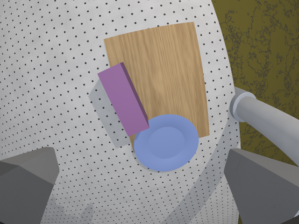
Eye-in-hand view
(1) Out of the plate seen at (x=167, y=143) and the block seen at (x=124, y=99), which is closer in?
1: the block
2: the plate
Solution: 1
(2) How far is the point at (x=127, y=64) from where the picture was taken?
1: 0.389 m
2: 0.877 m
3: 0.259 m
4: 0.584 m
Solution: 1
(3) Depth reading at the point at (x=90, y=90)?
1: 0.403 m
2: 0.255 m
Solution: 1
(4) does the camera sit more than 0.8 m from the point at (x=217, y=185)
1: Yes
2: No
Solution: 2
(5) The point at (x=296, y=109) — depth?
1: 2.925 m
2: 4.620 m
3: 1.852 m
4: 1.172 m
Solution: 4
